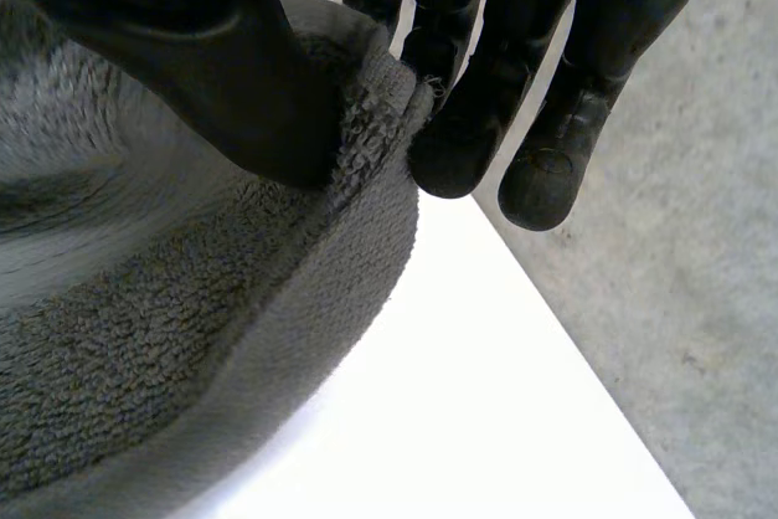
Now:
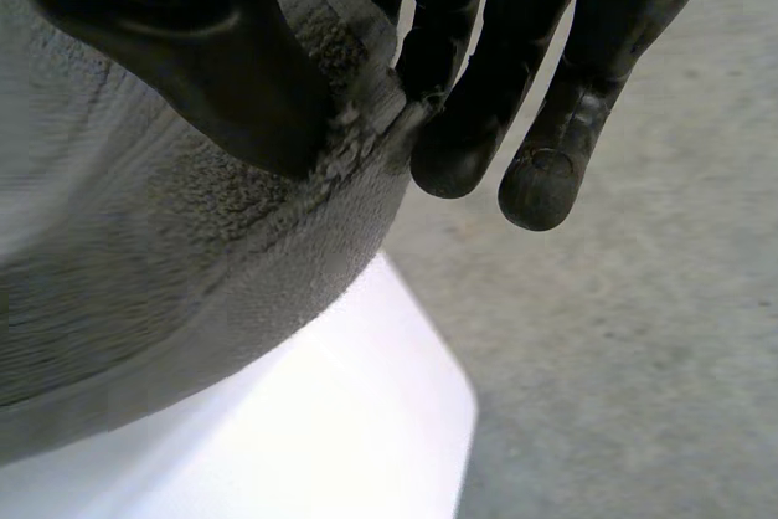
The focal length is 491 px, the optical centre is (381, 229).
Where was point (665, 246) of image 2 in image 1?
out of view
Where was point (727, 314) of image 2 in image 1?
out of view
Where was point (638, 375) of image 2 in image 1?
out of view
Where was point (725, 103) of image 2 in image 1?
out of view
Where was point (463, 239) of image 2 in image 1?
[704, 370]
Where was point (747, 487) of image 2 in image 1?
out of view
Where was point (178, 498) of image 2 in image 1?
out of view
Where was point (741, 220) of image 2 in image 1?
out of view
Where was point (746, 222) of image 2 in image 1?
out of view
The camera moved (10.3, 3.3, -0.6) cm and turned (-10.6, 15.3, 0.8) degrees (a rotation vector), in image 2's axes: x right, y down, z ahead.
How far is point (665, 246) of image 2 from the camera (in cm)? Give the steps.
Match in image 1: out of view, so can't triangulate
Estimated depth ≈ 60.6 cm
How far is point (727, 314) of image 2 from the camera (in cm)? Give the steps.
Match in image 1: out of view, so can't triangulate
Estimated depth ≈ 60.3 cm
